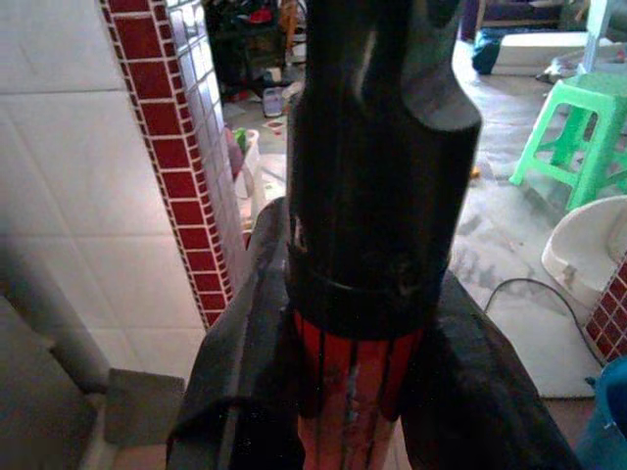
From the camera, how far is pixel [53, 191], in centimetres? Pixel [53, 191] sits about 63.0 centimetres away.
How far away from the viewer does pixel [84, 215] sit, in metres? Pixel [84, 215] sits about 0.656 metres away.
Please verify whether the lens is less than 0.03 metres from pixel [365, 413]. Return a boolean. false
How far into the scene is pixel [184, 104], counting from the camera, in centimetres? Approximately 53.5 centimetres.
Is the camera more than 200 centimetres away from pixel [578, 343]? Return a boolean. false
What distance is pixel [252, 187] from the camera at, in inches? About 40.9 inches from the camera.
